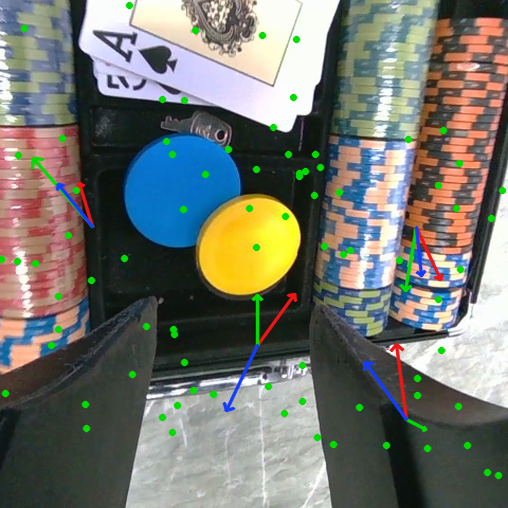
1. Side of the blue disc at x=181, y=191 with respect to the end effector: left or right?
left
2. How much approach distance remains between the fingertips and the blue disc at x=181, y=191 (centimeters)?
6.2 cm
